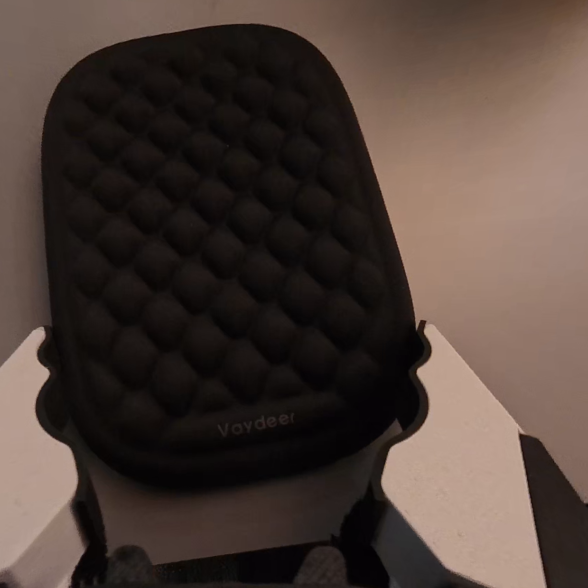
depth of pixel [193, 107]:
0.16m.
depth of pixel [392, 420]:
0.13m.
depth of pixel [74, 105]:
0.15m.
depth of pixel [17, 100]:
0.17m.
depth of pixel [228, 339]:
0.12m.
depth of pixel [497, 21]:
0.22m.
